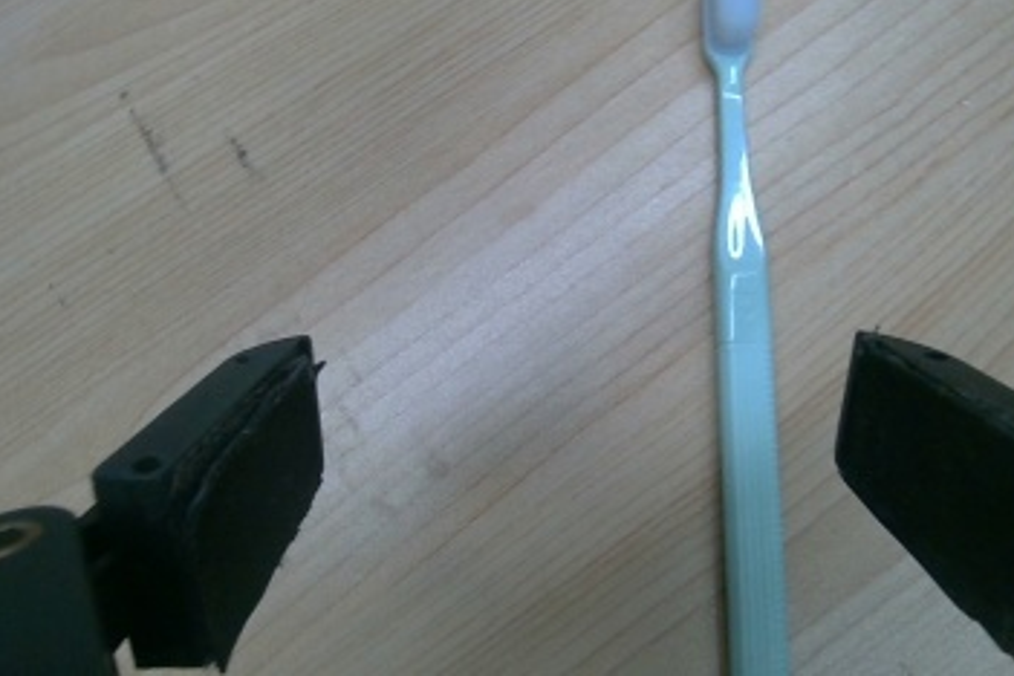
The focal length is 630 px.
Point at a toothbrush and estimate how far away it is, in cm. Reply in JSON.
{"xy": [743, 417], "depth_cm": 14.9}
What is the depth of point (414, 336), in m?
0.163
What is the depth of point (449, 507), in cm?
15.5
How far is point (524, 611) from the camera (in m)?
0.150
